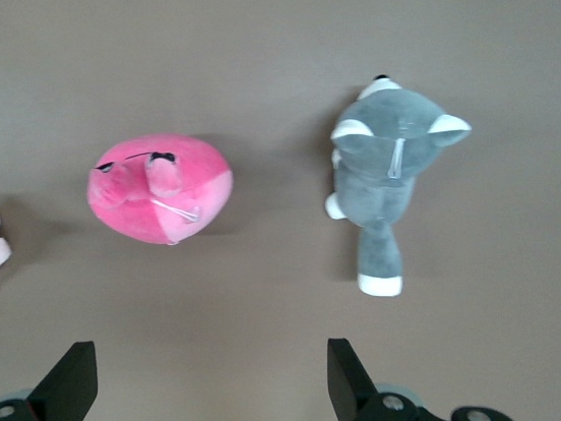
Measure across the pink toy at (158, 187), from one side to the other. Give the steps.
Actual span ≈ 14.2 cm
Edges: (145, 241), (172, 135)
Span in the image = √((172 - 145)² + (241 - 135)²) = 109 px
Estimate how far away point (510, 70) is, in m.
0.535
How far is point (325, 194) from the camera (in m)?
0.593
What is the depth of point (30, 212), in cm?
63.8
